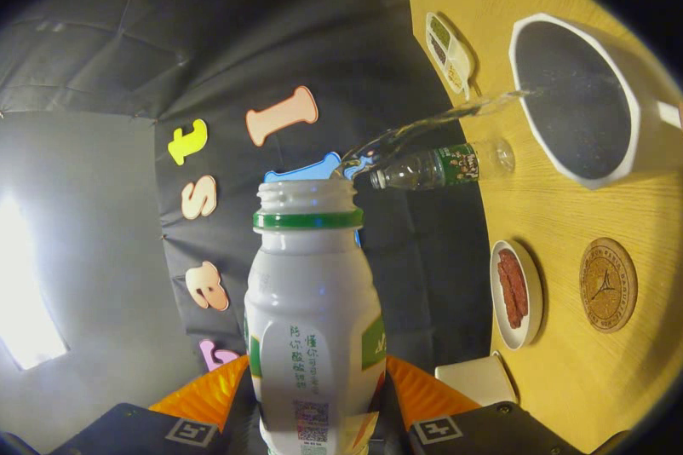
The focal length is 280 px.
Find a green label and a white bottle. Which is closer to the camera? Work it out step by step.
Green label: pixel (450, 164), depth ≈ 32.3 cm
White bottle: pixel (312, 327), depth ≈ 8.1 cm
Depths: 8.1 < 32.3
Closer to the camera: white bottle
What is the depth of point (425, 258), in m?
0.710
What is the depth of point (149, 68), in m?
0.734
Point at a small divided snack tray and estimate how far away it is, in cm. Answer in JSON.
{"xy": [448, 50], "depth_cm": 32.9}
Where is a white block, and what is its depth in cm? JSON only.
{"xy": [475, 378], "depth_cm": 37.0}
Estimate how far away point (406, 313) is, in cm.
75.1
